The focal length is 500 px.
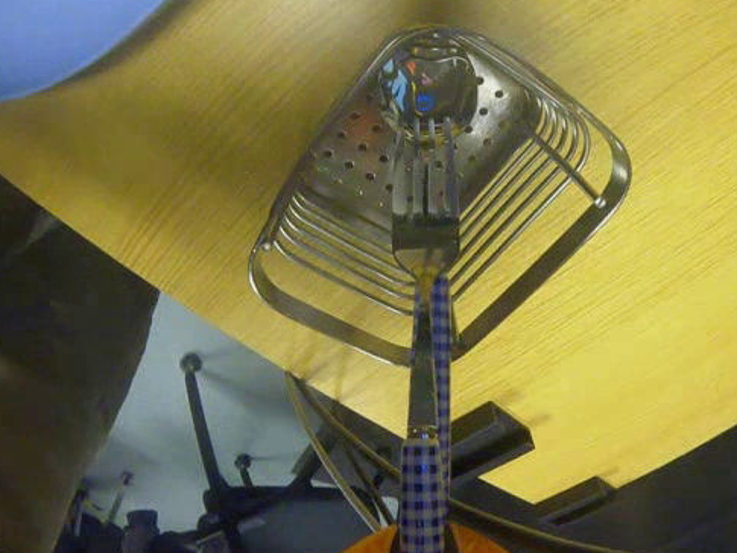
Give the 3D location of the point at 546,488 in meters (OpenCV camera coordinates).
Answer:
(0.151, 0.208, 0.372)

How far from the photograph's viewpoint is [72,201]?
23.3 centimetres

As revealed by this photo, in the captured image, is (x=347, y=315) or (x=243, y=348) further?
(x=243, y=348)

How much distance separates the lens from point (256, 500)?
0.811 meters

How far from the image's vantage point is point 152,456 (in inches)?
51.08

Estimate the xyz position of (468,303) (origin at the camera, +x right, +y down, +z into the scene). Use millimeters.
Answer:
(54, 16, 264)

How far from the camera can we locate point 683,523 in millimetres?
507

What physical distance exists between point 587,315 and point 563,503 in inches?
9.22

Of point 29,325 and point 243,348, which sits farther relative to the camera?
point 243,348

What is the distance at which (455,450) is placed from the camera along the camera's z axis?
318mm

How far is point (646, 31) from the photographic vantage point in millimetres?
168

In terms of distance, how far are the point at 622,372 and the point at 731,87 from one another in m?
0.214

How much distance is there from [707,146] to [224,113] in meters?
0.226

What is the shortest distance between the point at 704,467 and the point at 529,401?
38.8 cm

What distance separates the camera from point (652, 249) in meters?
0.234

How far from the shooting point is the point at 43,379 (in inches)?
12.85

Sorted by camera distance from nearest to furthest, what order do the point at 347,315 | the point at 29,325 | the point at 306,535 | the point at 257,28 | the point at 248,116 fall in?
the point at 257,28, the point at 248,116, the point at 347,315, the point at 29,325, the point at 306,535

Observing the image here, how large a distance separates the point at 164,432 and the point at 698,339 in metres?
1.309

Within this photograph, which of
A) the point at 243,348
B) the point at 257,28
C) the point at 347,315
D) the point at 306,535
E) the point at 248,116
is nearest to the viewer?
the point at 257,28

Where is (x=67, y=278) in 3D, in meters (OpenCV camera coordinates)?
(-0.279, -0.007, 0.403)

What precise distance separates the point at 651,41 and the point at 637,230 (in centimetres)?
11.1

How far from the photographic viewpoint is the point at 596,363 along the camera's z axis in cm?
28.3

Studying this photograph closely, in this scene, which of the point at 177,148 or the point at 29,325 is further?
the point at 29,325
